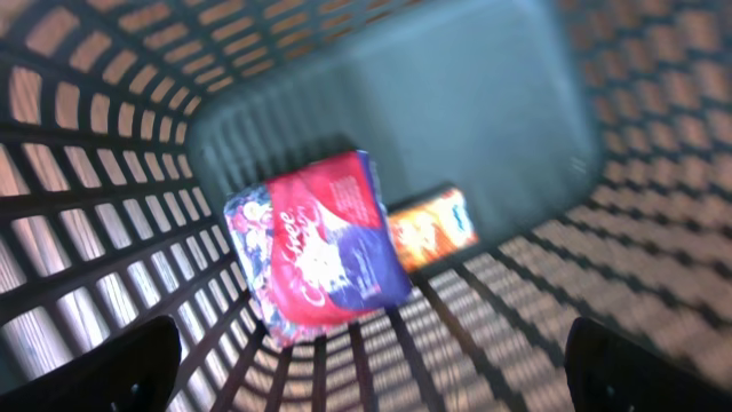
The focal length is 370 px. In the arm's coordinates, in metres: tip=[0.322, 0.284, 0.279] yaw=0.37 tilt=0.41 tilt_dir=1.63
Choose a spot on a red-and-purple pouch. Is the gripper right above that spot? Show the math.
Red-and-purple pouch: pixel (315, 252)
Spot straight below the gripper: (333, 233)
Gap right in the picture ≈ -0.014 m
Gap up in the picture ≈ -0.015 m
Picture right, in the arm's axes = (cos(yaw), sin(yaw)) = (cos(0.37), sin(0.37)) = (0.932, 0.362)
Picture up, in the arm's axes = (-sin(yaw), cos(yaw)) = (-0.362, 0.932)
Move = gap right × picture right + gap up × picture up = -0.014 × (0.932, 0.362) + (-0.015) × (-0.362, 0.932) = (-0.008, -0.019) m
New position = tip + move = (0.322, 0.284) + (-0.008, -0.019) = (0.314, 0.265) m
Distance to move = √((-0.008)² + (-0.019)²) = 0.021 m
Lined up (within 0.02 m)? 0.021 ≥ 0.02, so no
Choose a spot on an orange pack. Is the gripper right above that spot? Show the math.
Orange pack: pixel (432, 229)
Spot straight below the gripper: (333, 233)
Gap right in the picture ≈ 0.090 m
Gap up in the picture ≈ -0.003 m
Picture right, in the arm's axes = (cos(yaw), sin(yaw)) = (cos(0.37), sin(0.37)) = (0.932, 0.362)
Picture up, in the arm's axes = (-sin(yaw), cos(yaw)) = (-0.362, 0.932)
Move = gap right × picture right + gap up × picture up = 0.090 × (0.932, 0.362) + (-0.003) × (-0.362, 0.932) = (0.085, 0.030) m
New position = tip + move = (0.322, 0.284) + (0.085, 0.030) = (0.407, 0.314) m
Distance to move = √(0.085² + 0.030²) = 0.090 m
Lined up (within 0.02 m)? 0.090 ≥ 0.02, so no
